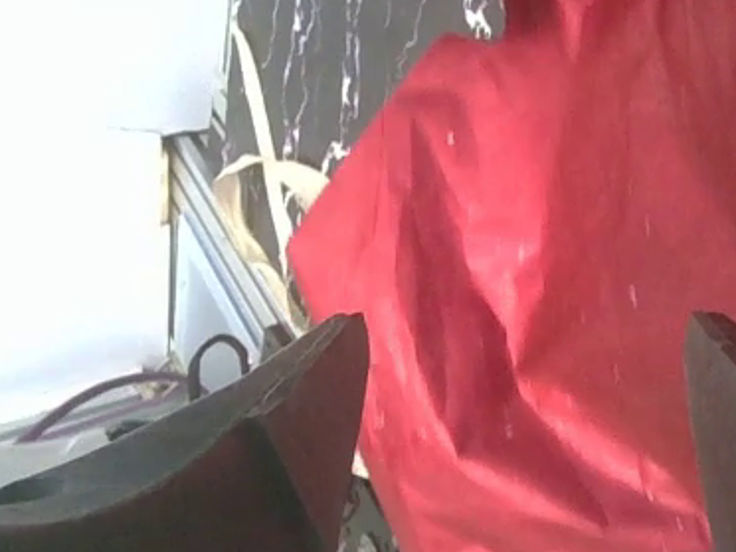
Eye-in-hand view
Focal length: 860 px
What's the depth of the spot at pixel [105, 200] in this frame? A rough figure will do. Relative to the camera, the spot at pixel [105, 200] sits at a depth of 79 centimetres.
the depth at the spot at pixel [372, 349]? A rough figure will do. In camera coordinates, the spot at pixel [372, 349] has a depth of 25 centimetres.
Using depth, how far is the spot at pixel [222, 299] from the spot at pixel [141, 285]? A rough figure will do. In the real scene, the spot at pixel [222, 299] and the spot at pixel [141, 285] are separated by 16 centimetres, point to point.
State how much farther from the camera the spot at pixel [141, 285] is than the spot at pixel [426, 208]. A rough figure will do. The depth of the spot at pixel [141, 285] exceeds that of the spot at pixel [426, 208] by 64 centimetres.
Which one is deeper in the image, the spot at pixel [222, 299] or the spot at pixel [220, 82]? When the spot at pixel [220, 82] and the spot at pixel [222, 299] are compared by camera distance, the farther is the spot at pixel [222, 299].
